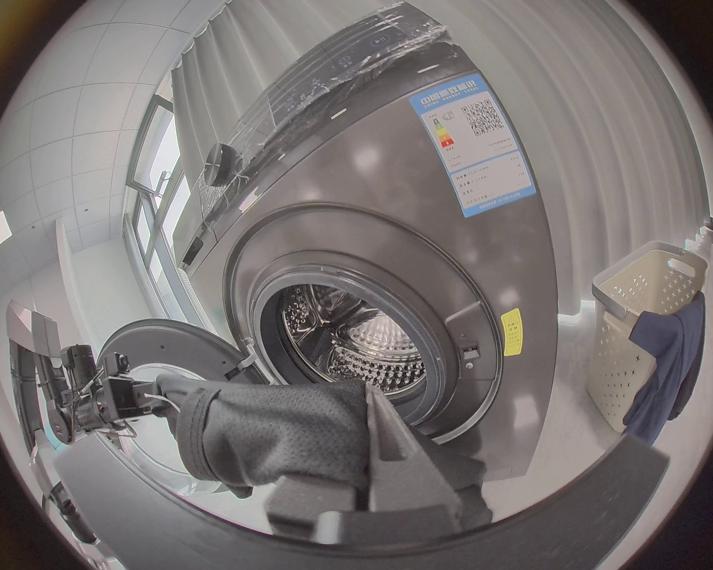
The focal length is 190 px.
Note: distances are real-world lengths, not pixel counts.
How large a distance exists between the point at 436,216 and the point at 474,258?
4.8 cm

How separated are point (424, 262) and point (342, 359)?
51.3 centimetres

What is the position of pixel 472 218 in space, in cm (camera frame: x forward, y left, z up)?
(13.5, -9.2, 5.2)

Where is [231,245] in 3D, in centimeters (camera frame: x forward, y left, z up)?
(24.6, 18.1, 5.6)

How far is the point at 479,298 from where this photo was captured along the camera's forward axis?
0.159 metres

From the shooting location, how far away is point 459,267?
6.08 inches

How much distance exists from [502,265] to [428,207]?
0.262 ft

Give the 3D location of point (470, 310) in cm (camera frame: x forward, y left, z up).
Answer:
(16.8, -10.9, -2.5)

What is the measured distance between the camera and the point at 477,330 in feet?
0.566

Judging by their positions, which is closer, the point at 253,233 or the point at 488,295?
the point at 488,295

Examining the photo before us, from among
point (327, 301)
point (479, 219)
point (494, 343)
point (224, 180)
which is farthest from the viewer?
point (327, 301)

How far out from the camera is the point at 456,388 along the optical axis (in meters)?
0.207

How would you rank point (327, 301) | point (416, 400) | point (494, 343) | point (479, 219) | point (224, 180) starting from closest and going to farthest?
1. point (479, 219)
2. point (494, 343)
3. point (224, 180)
4. point (416, 400)
5. point (327, 301)

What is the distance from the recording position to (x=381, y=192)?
15.4cm

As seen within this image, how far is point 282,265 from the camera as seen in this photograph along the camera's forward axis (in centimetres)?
23.7

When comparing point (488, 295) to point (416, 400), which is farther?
point (416, 400)

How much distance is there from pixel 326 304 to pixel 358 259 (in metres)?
0.444

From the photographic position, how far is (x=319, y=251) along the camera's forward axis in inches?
8.32

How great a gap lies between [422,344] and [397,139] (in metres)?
0.198

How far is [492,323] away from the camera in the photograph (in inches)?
6.34

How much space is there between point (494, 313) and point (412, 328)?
83 mm

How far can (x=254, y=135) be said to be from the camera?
165 millimetres

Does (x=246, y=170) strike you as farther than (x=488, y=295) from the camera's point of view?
Yes
